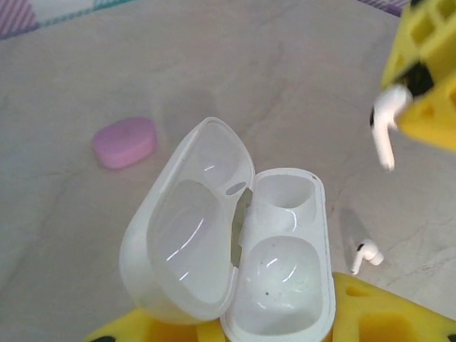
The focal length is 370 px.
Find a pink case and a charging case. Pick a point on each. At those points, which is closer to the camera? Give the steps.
Pink case: at (125, 141), depth ≈ 33.6 cm
Charging case: at (279, 270), depth ≈ 7.6 cm
Comparison: 7.6 < 33.6
Closer to the camera: charging case
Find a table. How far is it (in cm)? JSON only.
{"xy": [217, 53], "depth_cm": 50.5}
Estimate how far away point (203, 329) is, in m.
0.063
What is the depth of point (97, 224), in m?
0.302
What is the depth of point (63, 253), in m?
0.281
